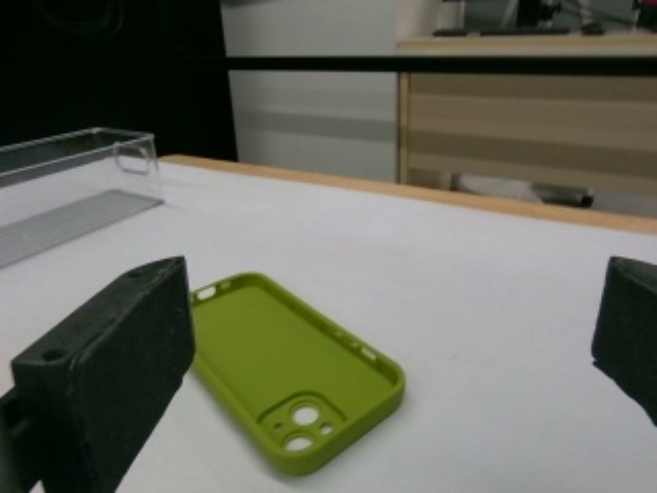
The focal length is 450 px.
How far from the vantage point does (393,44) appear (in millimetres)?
1407

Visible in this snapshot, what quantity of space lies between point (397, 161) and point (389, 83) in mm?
265

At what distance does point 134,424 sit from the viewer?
0.238ft

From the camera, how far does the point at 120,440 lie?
0.226 feet

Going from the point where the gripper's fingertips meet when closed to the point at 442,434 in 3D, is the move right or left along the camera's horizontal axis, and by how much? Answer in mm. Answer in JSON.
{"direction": "right", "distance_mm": 37}

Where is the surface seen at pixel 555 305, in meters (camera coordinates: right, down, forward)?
(0.147, 0.038, 0.281)

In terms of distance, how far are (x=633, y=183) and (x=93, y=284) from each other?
1.416 metres

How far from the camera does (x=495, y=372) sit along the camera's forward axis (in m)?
0.231

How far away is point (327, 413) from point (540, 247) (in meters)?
0.237

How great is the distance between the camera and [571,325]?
10.25 inches

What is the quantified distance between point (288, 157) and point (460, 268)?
1558mm

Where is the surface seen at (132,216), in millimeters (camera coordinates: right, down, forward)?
(-199, -30, 465)

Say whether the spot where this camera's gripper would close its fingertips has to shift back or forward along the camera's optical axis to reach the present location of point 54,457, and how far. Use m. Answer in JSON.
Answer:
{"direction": "back", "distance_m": 0.050}

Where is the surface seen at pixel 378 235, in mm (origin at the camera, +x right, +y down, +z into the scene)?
(45, -10, 391)

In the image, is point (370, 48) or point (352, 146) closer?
point (370, 48)

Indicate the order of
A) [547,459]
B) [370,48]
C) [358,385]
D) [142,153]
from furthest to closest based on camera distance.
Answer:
[370,48]
[142,153]
[358,385]
[547,459]

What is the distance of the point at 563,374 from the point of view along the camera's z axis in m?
0.226

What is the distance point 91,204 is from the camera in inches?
16.97

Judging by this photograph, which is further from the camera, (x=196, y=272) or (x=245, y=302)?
(x=196, y=272)

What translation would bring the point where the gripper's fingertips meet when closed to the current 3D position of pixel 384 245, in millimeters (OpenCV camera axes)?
(33, -7, 262)

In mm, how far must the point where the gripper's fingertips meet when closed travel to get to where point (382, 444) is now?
117

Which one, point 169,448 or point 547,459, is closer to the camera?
point 547,459

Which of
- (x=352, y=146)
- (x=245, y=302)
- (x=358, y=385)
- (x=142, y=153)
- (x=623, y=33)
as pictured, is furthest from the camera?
(x=352, y=146)

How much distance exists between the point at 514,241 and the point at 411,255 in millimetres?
90

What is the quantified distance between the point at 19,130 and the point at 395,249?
45.79 inches

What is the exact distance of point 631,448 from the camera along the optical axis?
7.22 inches

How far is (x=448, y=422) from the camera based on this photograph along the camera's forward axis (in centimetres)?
20.4
